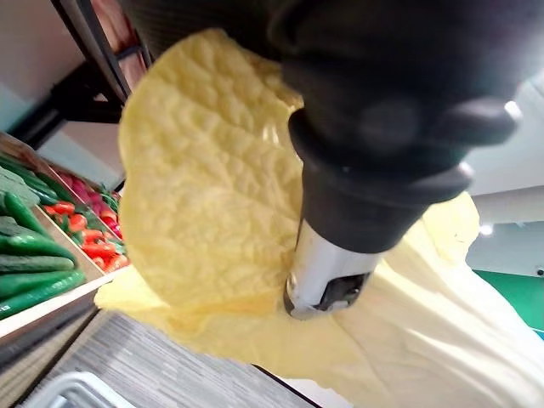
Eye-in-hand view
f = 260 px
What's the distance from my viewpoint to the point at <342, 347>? 13.8 centimetres
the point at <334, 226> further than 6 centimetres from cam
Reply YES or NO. YES
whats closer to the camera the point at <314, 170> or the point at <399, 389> the point at <314, 170>
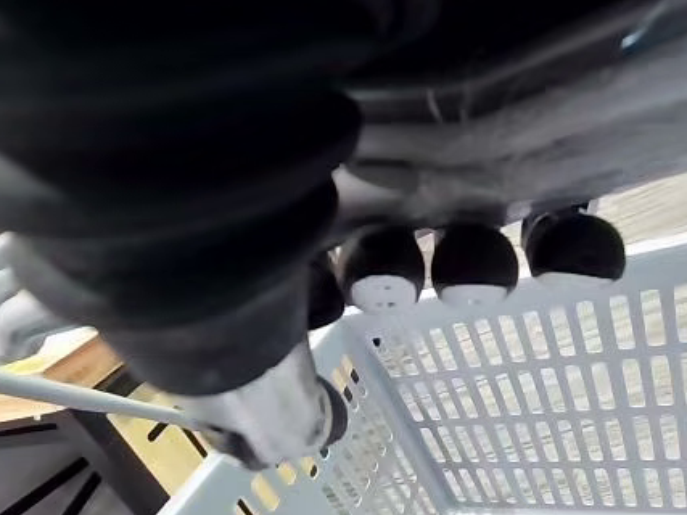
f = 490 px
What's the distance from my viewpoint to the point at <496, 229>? 10.8 centimetres
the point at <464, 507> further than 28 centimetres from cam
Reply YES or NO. YES
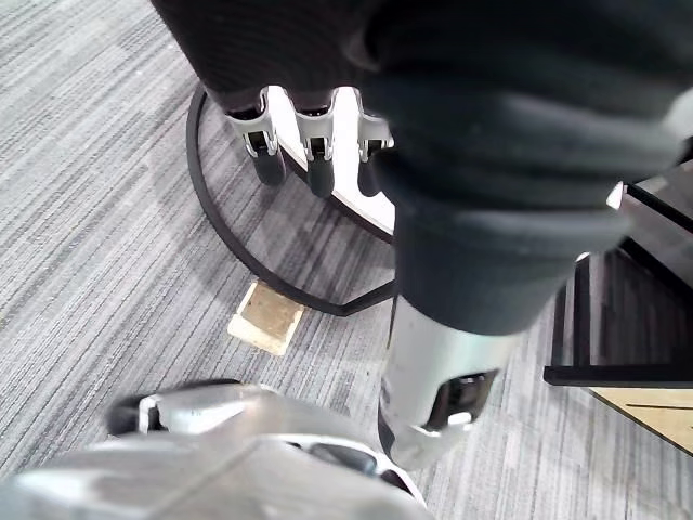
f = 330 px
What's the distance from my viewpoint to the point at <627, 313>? 107.4 centimetres
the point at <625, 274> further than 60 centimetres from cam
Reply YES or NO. YES
